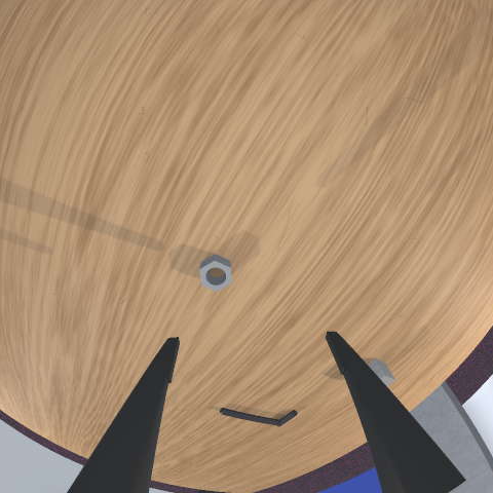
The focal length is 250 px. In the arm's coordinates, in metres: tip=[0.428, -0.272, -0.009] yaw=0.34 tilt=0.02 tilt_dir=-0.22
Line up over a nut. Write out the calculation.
Nut: pixel (212, 279)
Spot straight below the gripper: (247, 292)
Offset right in the picture ≈ -0.023 m
Offset up in the picture ≈ 0.012 m
Picture right, in the arm's axes = (cos(yaw), sin(yaw)) = (cos(0.34), sin(0.34)) = (0.943, 0.333)
Picture up, in the arm's axes = (-sin(yaw), cos(yaw)) = (-0.333, 0.943)
Move = offset right × picture right + offset up × picture up = -0.023 × (0.943, 0.333) + 0.012 × (-0.333, 0.943) = (-0.026, 0.004) m
Goal = tip + move = (0.428, -0.272) + (-0.026, 0.004) = (0.402, -0.268) m
Distance to move = √((-0.026)² + 0.004²) = 0.026 m
Lined up to begin with (within 0.02 m)? 0.026 ≥ 0.02, so no
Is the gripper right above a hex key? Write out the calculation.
Hex key: pixel (258, 417)
Spot straight below the gripper: (247, 292)
Offset right in the picture ≈ 0.017 m
Offset up in the picture ≈ -0.176 m
Picture right, in the arm's axes = (cos(yaw), sin(yaw)) = (cos(0.34), sin(0.34)) = (0.943, 0.333)
Picture up, in the arm's axes = (-sin(yaw), cos(yaw)) = (-0.333, 0.943)
Move = offset right × picture right + offset up × picture up = 0.017 × (0.943, 0.333) + (-0.176) × (-0.333, 0.943) = (0.075, -0.160) m
Goal = tip + move = (0.428, -0.272) + (0.075, -0.160) = (0.503, -0.432) m
Distance to move = √(0.075² + (-0.160)²) = 0.177 m
Lined up (within 0.02 m)? 0.177 ≥ 0.02, so no
